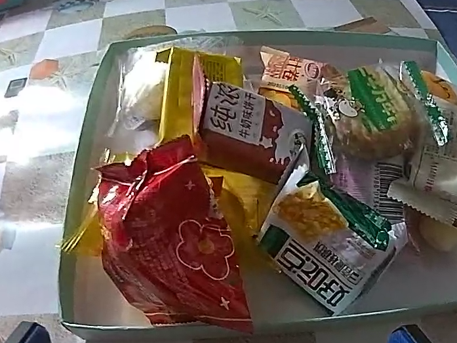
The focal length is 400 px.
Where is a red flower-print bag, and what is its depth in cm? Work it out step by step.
Location: (176, 244)
Endpoints: (143, 151), (184, 322)
Size in pixels = sqrt((184 - 143)**2 + (322 - 151)**2) = 176 px
Actual size ~ 7.8 cm
Depth = focal length * actual size / size in pixels = 400 * 7.8 / 176 = 17.7 cm
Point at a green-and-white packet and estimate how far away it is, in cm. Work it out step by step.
Location: (330, 250)
Endpoints: (269, 212), (378, 276)
Size in pixels = sqrt((378 - 269)**2 + (276 - 212)**2) = 126 px
Actual size ~ 6.3 cm
Depth = focal length * actual size / size in pixels = 400 * 6.3 / 126 = 20.0 cm
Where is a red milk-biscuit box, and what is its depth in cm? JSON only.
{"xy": [248, 132], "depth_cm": 20.0}
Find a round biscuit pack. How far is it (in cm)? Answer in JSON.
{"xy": [382, 116], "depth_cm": 18.8}
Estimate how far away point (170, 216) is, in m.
0.16
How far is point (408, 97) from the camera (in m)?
0.19
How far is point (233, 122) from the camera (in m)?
0.20
